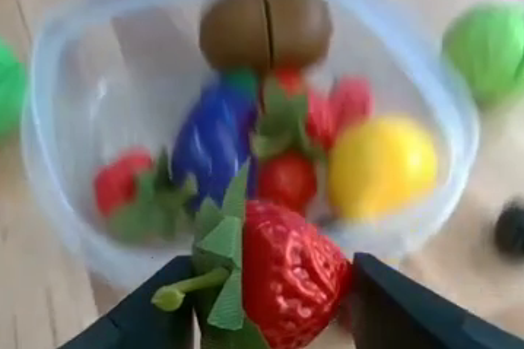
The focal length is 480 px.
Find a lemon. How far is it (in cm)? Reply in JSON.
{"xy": [384, 155], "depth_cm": 17.5}
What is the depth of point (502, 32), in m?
0.232
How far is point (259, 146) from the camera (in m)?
0.188
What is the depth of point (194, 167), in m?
0.180
